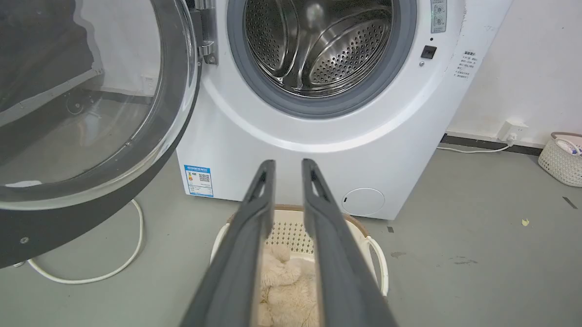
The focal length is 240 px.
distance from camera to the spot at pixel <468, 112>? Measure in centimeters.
102.0cm
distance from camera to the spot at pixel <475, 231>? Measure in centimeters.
72.7cm
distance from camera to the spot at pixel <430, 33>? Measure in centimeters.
40.2cm
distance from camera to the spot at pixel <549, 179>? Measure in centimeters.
97.1cm
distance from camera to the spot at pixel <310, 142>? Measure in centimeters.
56.0cm
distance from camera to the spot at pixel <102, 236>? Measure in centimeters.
59.2cm
